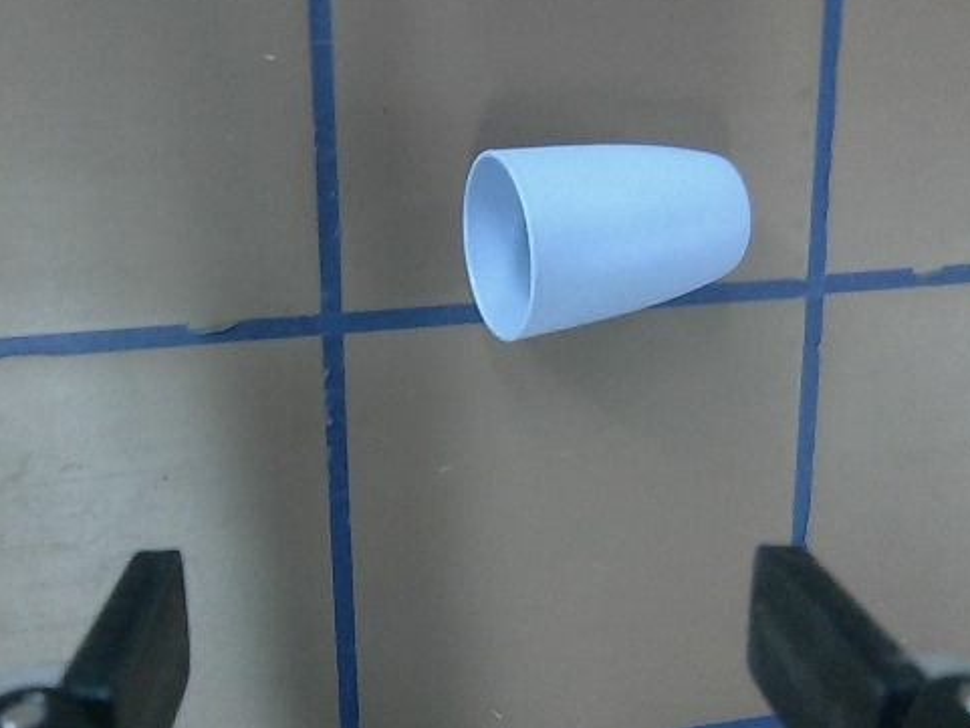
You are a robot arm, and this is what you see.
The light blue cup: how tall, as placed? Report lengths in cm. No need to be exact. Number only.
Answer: 8
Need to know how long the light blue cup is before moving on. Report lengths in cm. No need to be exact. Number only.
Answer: 12
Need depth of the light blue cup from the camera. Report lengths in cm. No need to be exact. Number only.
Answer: 36
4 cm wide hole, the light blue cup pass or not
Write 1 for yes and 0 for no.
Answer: 0
